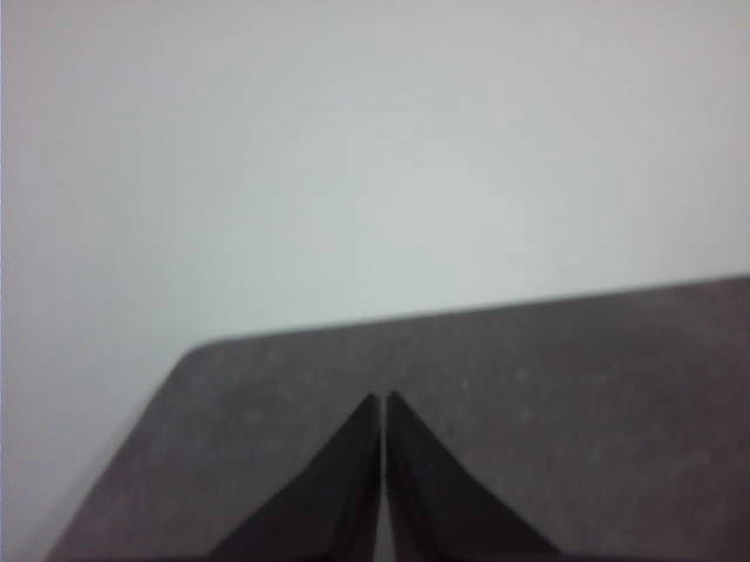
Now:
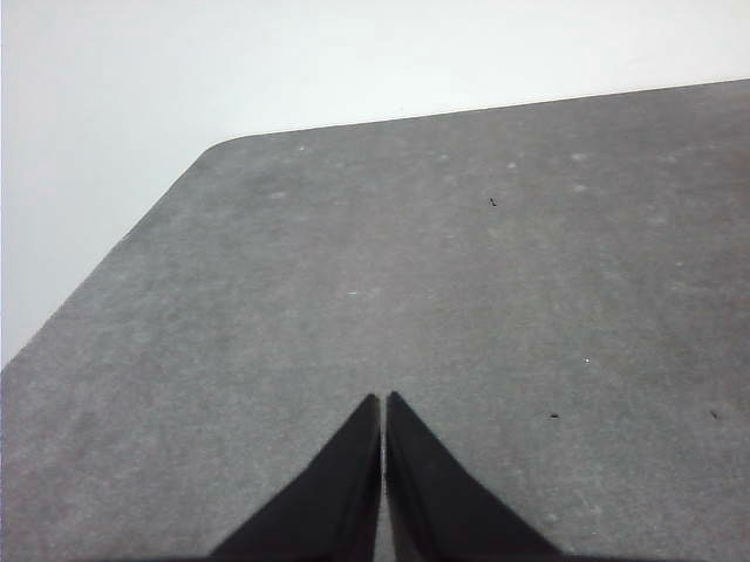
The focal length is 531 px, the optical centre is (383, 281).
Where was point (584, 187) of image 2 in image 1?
[527, 414]
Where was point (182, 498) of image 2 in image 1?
out of view
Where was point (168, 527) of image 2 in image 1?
out of view
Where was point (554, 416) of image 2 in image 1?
out of view
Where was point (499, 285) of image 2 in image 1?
hidden
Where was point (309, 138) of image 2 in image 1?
[280, 345]
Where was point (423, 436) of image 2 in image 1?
on the gripper
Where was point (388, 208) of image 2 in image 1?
hidden
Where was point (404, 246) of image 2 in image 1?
hidden
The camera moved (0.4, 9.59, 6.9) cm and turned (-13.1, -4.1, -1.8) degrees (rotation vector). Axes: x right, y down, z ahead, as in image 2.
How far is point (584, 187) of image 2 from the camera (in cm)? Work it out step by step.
Same point in image 1: (527, 414)
Lens distortion: small
Without the rotation = (527, 414) rotated by (13.1, 4.1, 1.8) degrees = (561, 296)
Disparity in y = 296 - 187 = 109 px
Pixels from centre = 296 - 281 = 15 px
Depth = (focal length × move down - pixels from centre × move ahead) / disparity = (531 × 9.59 - 15 × 6.9) / 109 = (5092.29 - 103.5) / 109 = 4988.79 / 109 = 45.8 cm
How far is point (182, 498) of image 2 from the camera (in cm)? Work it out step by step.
Same point in image 1: out of view, so can't triangulate
Estimated depth ≈ 24.7 cm
